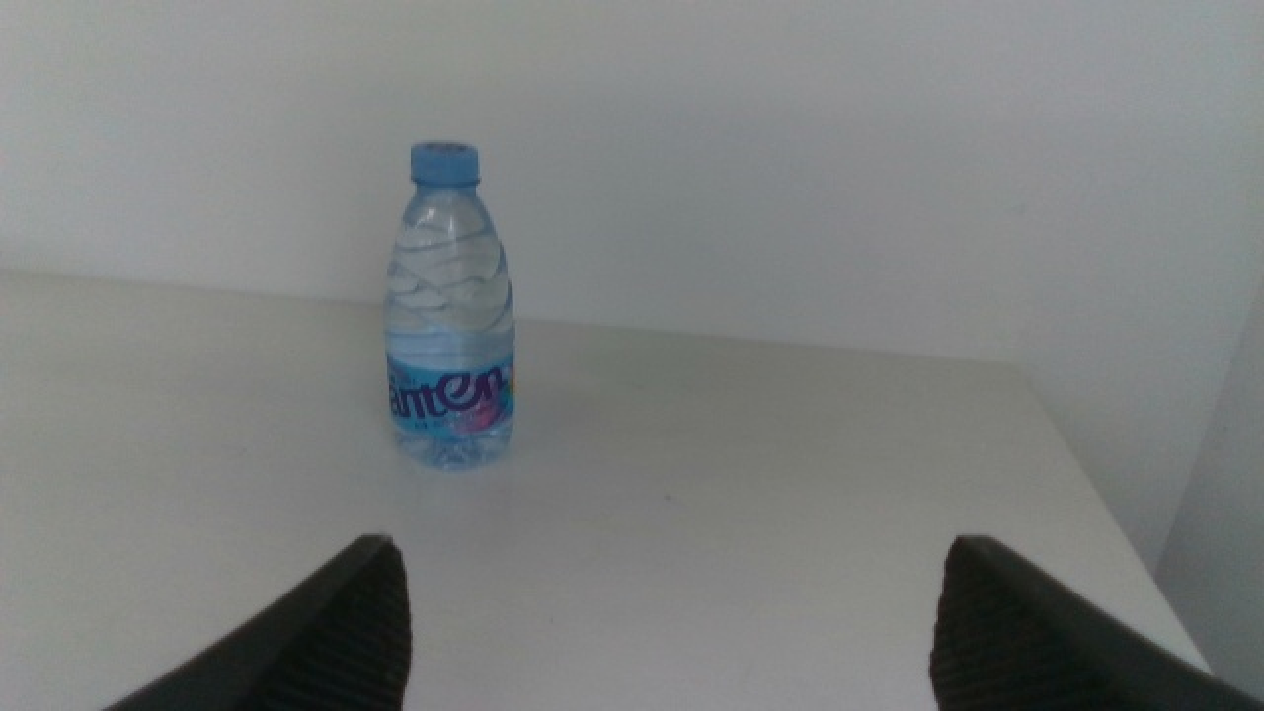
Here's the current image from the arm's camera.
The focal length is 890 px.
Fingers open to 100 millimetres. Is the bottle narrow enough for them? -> yes
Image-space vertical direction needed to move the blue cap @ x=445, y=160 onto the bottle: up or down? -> down
